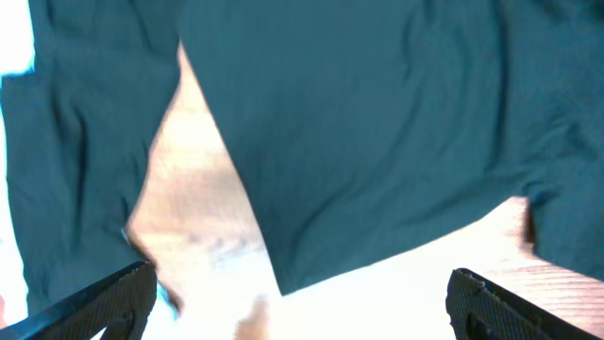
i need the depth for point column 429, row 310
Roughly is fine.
around 43 centimetres
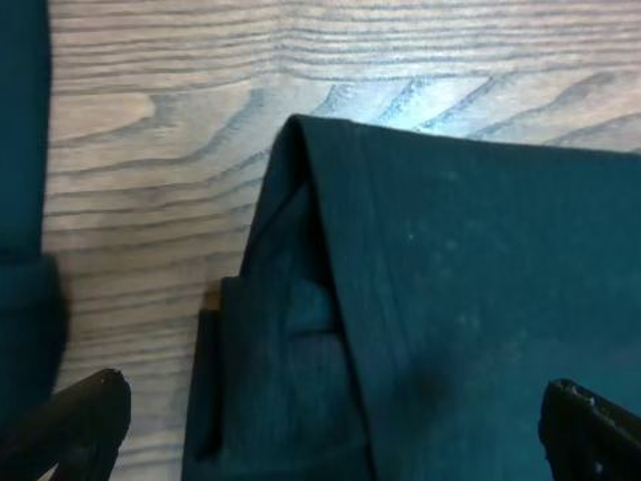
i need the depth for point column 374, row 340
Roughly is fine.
around 14 centimetres
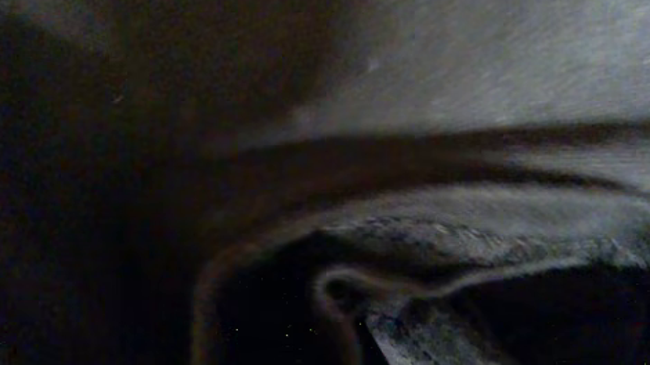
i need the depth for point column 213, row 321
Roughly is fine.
around 9 centimetres
